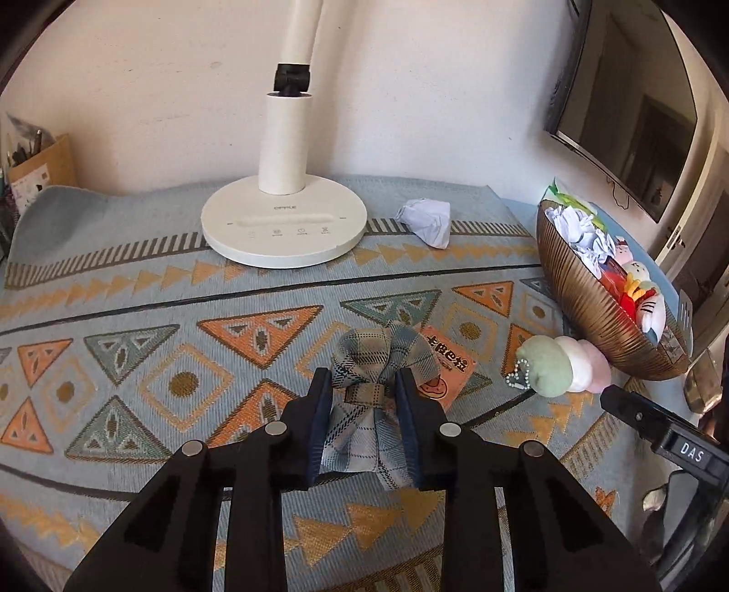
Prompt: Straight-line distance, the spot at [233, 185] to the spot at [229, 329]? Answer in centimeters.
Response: 18 cm.

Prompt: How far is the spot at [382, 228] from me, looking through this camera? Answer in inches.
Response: 11 in.

